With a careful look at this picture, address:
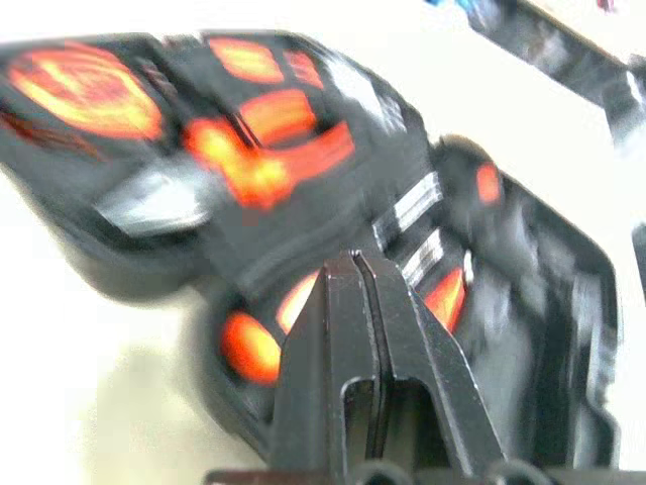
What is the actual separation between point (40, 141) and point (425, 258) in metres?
0.172

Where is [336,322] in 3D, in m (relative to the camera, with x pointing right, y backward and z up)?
(0.003, -0.065, -0.013)

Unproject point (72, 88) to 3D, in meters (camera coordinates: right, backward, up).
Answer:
(-0.110, -0.175, 0.069)

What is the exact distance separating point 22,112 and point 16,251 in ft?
0.193

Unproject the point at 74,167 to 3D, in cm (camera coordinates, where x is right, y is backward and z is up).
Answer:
(-9.4, -15.2, 3.0)

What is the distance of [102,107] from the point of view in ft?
0.572

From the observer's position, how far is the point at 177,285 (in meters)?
0.146

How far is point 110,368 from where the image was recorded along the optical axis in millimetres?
136

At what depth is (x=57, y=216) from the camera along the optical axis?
0.151m

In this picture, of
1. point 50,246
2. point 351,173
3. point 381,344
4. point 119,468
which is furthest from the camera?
point 351,173

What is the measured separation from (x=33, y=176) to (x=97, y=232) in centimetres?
4.1

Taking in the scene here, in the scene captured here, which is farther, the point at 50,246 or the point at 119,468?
the point at 50,246

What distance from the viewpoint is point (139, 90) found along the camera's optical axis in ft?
0.615

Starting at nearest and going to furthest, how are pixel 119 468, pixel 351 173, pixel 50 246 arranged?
pixel 119 468 < pixel 50 246 < pixel 351 173

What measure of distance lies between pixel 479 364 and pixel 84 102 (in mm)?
211

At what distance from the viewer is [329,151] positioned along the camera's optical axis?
0.207 meters

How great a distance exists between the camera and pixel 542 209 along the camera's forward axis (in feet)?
0.918

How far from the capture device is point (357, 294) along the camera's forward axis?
0.072 m

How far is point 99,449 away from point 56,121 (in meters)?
0.127

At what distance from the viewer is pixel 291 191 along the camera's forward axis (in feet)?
0.593

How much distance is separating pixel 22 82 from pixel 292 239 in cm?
13.4

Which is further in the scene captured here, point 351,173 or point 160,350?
point 351,173

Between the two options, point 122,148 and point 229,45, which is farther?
point 229,45
